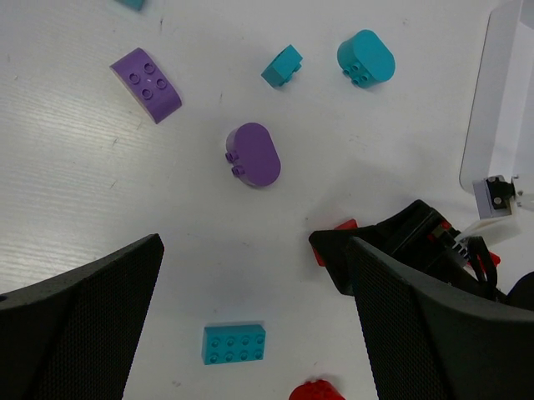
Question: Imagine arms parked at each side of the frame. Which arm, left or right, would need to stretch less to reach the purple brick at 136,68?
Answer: left

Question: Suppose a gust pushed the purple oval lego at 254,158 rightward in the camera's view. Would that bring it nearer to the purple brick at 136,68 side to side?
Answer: no

